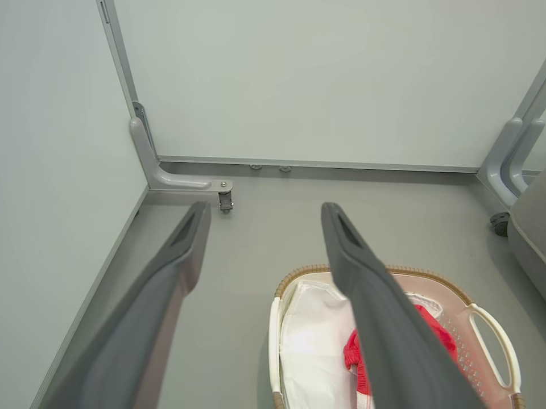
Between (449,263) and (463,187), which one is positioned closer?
(449,263)

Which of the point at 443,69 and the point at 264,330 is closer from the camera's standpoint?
the point at 264,330

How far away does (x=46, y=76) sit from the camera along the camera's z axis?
0.332 meters

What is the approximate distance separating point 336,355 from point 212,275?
286mm

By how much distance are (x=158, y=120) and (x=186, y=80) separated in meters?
0.133

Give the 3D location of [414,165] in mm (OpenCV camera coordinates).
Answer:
(400, -112, 798)

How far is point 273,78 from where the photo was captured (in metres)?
0.629

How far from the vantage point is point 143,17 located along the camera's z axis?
1.755 ft

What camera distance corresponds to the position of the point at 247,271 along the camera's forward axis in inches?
23.85

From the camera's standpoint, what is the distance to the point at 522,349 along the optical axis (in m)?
0.515

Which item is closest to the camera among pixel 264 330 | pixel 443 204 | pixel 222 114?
pixel 264 330

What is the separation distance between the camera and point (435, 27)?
1.854 ft

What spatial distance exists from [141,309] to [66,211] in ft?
1.409

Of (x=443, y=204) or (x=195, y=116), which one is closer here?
(x=195, y=116)

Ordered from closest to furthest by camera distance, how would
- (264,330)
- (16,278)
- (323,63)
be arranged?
(16,278), (264,330), (323,63)

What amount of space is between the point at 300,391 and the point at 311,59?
2.017 feet

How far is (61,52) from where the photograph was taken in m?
0.354

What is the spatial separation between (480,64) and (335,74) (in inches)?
12.64

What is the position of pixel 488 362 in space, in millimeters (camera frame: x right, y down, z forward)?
(279, 205, 366)

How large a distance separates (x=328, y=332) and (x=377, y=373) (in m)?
0.441

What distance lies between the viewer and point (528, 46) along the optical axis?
0.592m

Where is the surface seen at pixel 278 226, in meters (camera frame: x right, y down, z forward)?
(0.016, 0.056, 0.705)

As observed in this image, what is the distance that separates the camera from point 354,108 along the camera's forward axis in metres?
0.682
